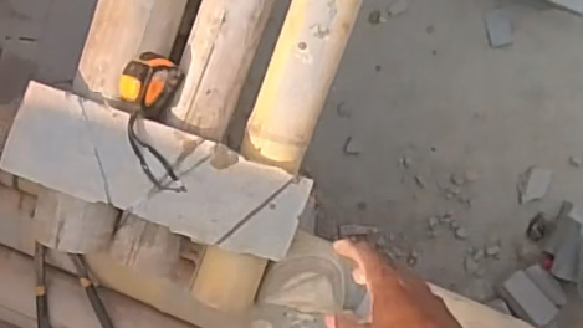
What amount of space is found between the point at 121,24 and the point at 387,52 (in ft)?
6.870

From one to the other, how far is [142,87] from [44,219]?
21.0 cm

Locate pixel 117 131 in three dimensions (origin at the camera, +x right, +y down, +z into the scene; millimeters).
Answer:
(-195, -37, 785)

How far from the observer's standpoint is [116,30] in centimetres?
79.4

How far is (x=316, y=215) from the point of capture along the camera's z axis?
2.920 meters

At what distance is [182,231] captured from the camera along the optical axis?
81.7 cm

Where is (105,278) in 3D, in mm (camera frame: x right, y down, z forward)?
(-254, 156, 960)

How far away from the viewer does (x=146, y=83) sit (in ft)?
2.520

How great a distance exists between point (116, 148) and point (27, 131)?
9.8cm

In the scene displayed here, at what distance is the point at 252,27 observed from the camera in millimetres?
823

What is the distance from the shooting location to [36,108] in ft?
2.492

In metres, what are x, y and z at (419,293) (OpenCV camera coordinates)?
(0.099, 0.103, 0.587)

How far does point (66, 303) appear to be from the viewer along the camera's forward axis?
0.942 metres

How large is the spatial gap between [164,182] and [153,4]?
0.655ft

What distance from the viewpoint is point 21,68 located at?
1345 millimetres

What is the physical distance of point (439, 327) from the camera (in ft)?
1.784
